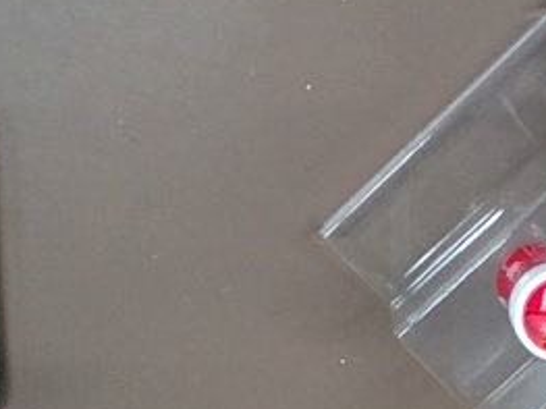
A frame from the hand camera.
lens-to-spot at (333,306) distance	62.0 cm
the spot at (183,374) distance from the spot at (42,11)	28.8 cm
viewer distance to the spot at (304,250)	61.7 cm
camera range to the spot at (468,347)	59.0 cm
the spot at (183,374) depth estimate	64.8 cm
